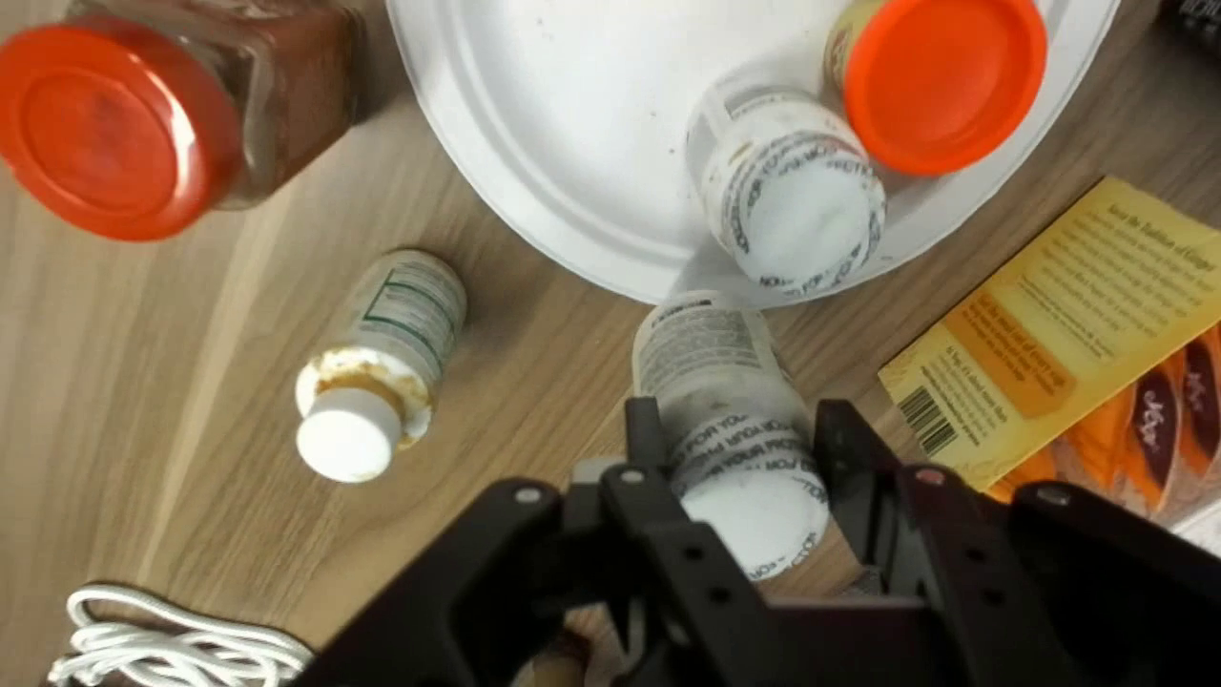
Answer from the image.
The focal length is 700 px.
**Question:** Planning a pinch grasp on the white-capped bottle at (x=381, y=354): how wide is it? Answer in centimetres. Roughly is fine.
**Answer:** around 3 centimetres

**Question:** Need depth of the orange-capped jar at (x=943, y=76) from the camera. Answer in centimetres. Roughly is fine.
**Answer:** around 19 centimetres

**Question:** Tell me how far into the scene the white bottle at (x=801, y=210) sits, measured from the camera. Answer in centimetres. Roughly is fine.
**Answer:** around 17 centimetres

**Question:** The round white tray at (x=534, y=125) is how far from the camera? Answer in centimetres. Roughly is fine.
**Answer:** around 24 centimetres

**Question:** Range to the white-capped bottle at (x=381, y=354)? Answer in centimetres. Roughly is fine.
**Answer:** around 21 centimetres

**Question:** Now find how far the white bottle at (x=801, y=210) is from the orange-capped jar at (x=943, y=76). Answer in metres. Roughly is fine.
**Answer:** around 0.06 metres

